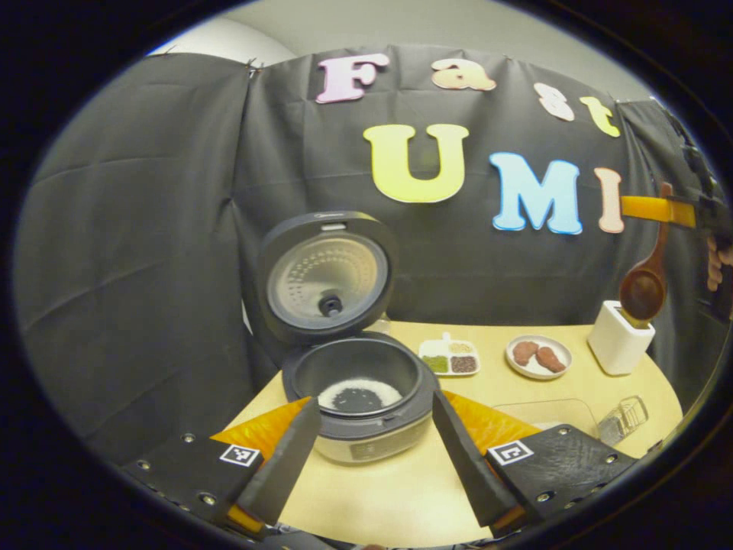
From the camera's point of view, which is nearer: the spot at column 537, row 193 or the spot at column 542, row 401? Tell me briefly.

The spot at column 542, row 401 is closer.

From the camera's point of view, which is nearer: the spot at column 347, row 216 or the spot at column 364, row 349? Tell me briefly.

The spot at column 347, row 216 is closer.

From the camera's point of view, which is nearer: the spot at column 461, row 350 or the spot at column 316, row 312? Tell me briefly.

The spot at column 316, row 312 is closer.

Camera distance of the spot at column 203, row 375? Tell me briefly.

Close to 68.1 cm.

